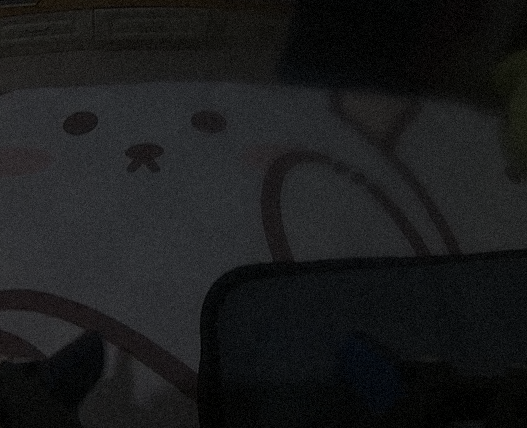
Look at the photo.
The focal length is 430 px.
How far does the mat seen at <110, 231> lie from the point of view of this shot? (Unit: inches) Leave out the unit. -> 9
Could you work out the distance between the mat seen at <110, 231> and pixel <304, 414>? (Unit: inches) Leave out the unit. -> 5
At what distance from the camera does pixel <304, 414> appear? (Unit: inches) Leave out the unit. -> 7
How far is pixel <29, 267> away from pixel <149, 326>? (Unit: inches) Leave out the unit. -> 3
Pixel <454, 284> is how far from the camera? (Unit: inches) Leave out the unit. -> 9
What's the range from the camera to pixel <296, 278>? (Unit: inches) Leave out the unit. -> 8
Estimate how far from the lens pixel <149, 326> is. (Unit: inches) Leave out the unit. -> 7
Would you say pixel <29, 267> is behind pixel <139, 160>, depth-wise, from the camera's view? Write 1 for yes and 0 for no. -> 0
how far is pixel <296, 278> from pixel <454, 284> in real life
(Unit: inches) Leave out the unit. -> 4
